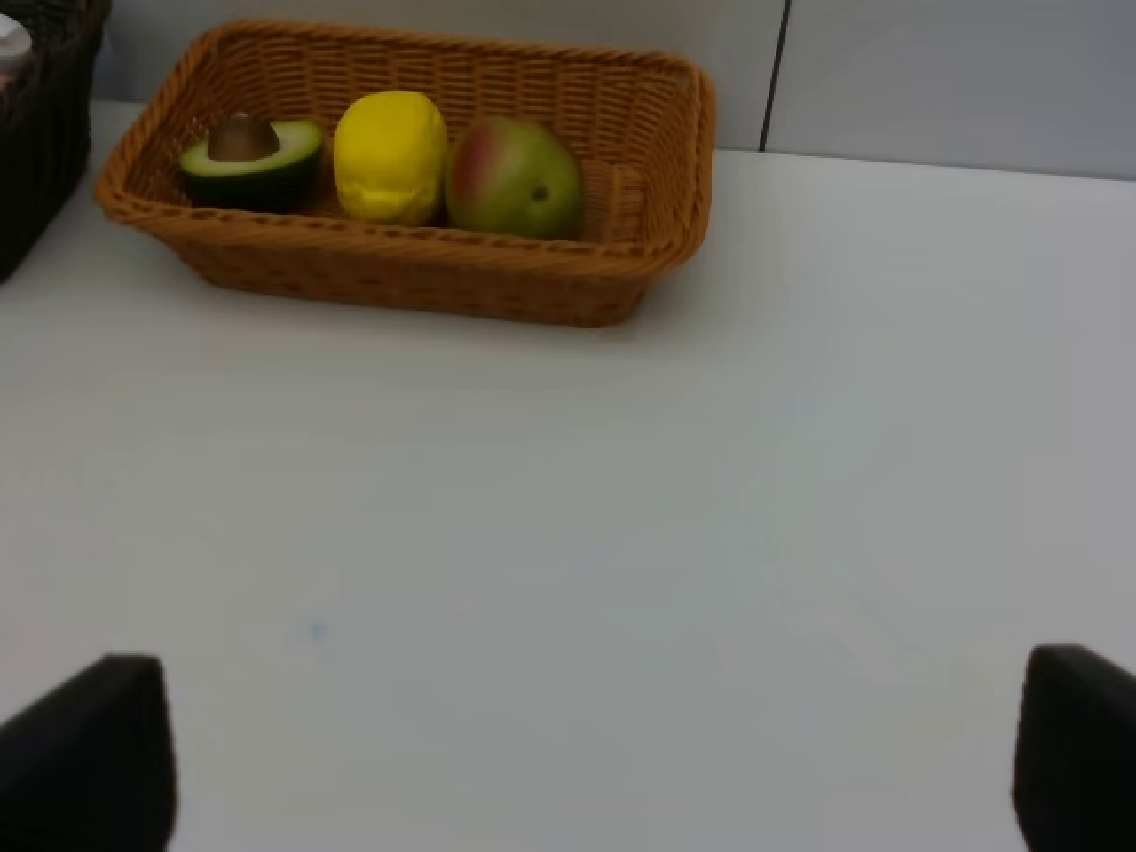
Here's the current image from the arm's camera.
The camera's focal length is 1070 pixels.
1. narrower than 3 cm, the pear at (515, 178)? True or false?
False
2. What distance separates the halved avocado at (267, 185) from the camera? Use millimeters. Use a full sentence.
The halved avocado at (267, 185) has a depth from the camera of 541 mm.
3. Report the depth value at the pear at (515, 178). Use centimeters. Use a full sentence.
In camera coordinates, the pear at (515, 178) has a depth of 49.3 cm.
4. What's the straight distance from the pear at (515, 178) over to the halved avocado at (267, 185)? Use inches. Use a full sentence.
The straight-line distance between the pear at (515, 178) and the halved avocado at (267, 185) is 5.4 in.
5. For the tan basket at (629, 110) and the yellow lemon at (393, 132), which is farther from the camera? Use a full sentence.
Between the tan basket at (629, 110) and the yellow lemon at (393, 132), the object deeper in the scene is the tan basket.
